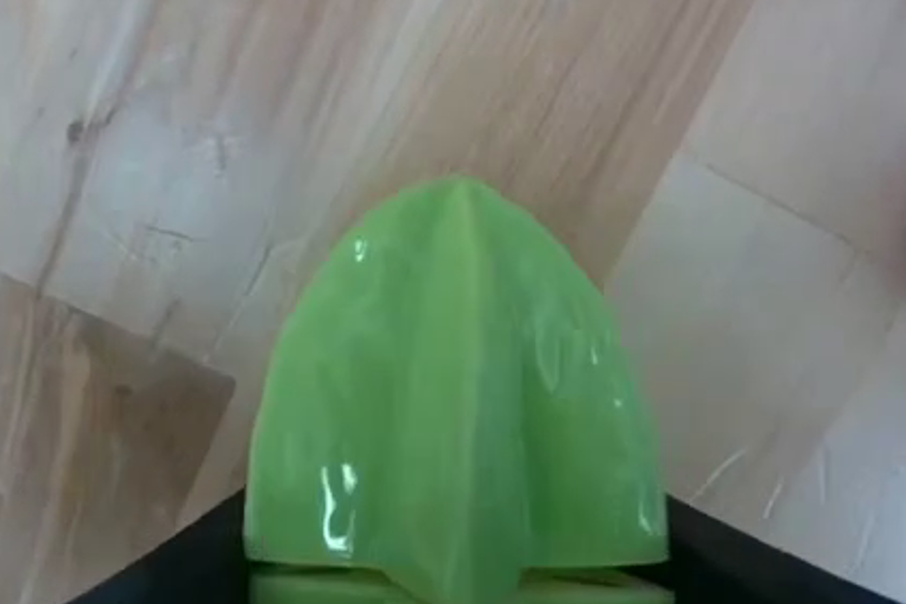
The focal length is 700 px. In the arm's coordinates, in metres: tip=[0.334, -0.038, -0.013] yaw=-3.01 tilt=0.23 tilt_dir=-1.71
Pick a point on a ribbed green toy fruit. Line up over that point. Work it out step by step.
Ribbed green toy fruit: pixel (457, 478)
Spot straight below the gripper: (434, 501)
Gap right in the picture ≈ -0.003 m
Gap up in the picture ≈ 0.013 m
Picture right, in the arm's axes = (cos(yaw), sin(yaw)) = (cos(-3.01), sin(-3.01)) = (-0.991, -0.131)
Picture up, in the arm's axes = (-sin(yaw), cos(yaw)) = (0.131, -0.991)
Move = gap right × picture right + gap up × picture up = -0.003 × (-0.991, -0.131) + 0.013 × (0.131, -0.991) = (0.005, -0.012) m
New position = tip + move = (0.334, -0.038) + (0.005, -0.012) = (0.339, -0.050) m
Distance to move = √(0.005² + (-0.012)²) = 0.013 m
Lined up already (within 0.02 m)? 0.013 < 0.02, so yes
